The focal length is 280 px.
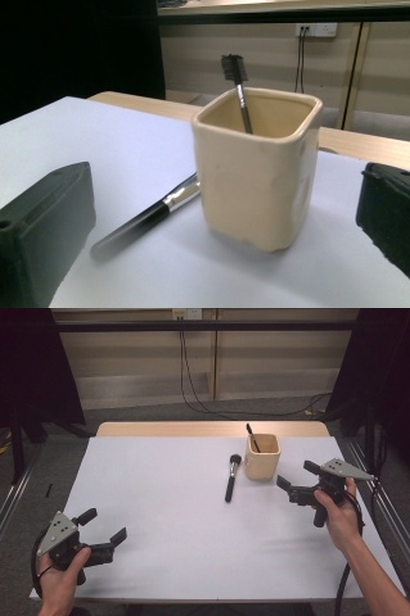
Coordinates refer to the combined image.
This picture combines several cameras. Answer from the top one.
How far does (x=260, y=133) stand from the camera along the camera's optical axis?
0.254 metres

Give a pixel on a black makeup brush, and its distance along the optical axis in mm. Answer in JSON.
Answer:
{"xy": [149, 216], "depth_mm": 260}

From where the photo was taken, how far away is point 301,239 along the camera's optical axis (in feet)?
0.785

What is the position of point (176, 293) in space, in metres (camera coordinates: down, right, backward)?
(0.104, -0.022, -0.208)

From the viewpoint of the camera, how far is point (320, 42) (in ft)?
4.190

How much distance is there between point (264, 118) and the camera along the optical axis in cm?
24.7

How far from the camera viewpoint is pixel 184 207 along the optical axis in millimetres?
285

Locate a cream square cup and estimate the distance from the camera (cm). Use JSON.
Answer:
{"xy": [255, 172], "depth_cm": 18.5}

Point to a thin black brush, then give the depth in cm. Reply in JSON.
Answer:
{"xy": [238, 86], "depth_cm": 24.2}

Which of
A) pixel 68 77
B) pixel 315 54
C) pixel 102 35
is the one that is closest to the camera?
pixel 68 77

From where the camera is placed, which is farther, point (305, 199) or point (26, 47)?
point (26, 47)

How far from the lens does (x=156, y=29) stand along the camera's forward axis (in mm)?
1304

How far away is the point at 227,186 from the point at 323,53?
4.296ft

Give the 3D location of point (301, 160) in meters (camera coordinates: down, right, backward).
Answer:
(0.005, 0.064, -0.185)

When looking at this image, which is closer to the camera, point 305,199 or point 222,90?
point 305,199

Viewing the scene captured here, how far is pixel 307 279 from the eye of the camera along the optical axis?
20.8 cm

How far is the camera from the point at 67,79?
3.375 ft

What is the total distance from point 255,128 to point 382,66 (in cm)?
126.8

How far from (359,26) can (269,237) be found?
1294 millimetres

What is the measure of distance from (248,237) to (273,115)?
0.347 ft
